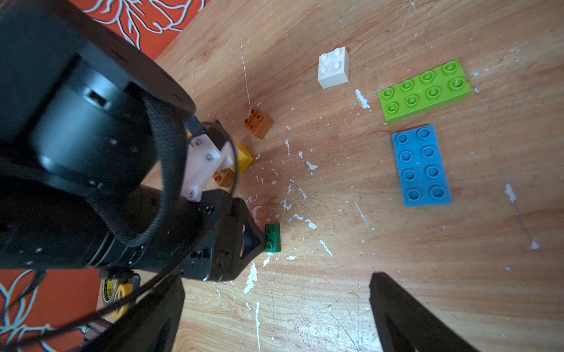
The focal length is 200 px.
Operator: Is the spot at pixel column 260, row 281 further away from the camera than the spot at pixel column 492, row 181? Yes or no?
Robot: Yes
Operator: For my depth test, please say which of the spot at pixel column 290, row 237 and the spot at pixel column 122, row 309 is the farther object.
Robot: spot at pixel column 122, row 309
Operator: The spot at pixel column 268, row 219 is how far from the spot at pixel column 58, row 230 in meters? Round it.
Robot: 0.19
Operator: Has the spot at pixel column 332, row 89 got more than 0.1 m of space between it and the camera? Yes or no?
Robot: Yes
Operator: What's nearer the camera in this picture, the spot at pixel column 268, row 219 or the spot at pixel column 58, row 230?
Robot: spot at pixel column 58, row 230
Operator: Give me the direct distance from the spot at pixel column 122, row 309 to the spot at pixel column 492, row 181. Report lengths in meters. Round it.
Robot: 0.57
